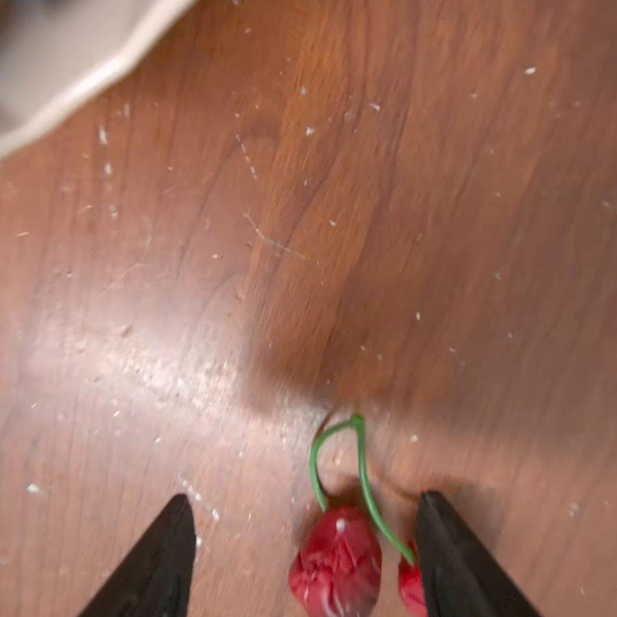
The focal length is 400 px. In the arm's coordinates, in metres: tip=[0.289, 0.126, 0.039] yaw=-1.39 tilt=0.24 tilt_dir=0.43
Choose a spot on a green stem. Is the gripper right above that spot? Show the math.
Green stem: pixel (354, 423)
Going straight down, the gripper lands at: (308, 434)
Offset right in the image ≈ 0.014 m
Offset up in the image ≈ 0.005 m
Image right, in the arm's axes = (cos(yaw), sin(yaw)) = (cos(-1.39), sin(-1.39)) = (0.180, -0.984)
Image up, in the arm's axes = (-sin(yaw), cos(yaw)) = (0.984, 0.180)
Move = offset right · image right + offset up · image up = 0.014 · (0.180, -0.984) + 0.005 · (0.984, 0.180) = (0.007, -0.013) m
Target = tip + move = (0.289, 0.126) + (0.007, -0.013) = (0.296, 0.113) m
Distance to move = √(0.007² + (-0.013)²) = 0.015 m
Lined up (within 0.02 m)? 0.015 < 0.02, so yes
